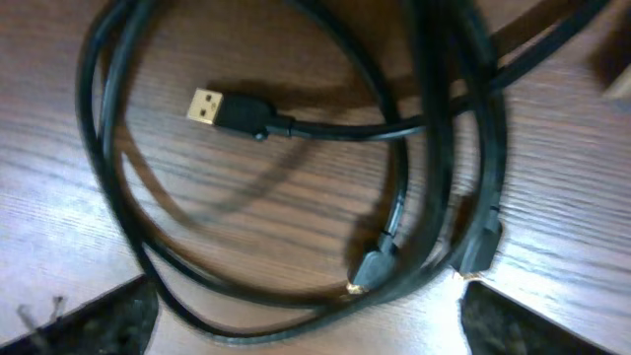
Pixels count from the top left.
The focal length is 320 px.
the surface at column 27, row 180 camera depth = 6.3 inches
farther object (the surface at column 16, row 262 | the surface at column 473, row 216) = The surface at column 16, row 262
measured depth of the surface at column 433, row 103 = 4.0 inches
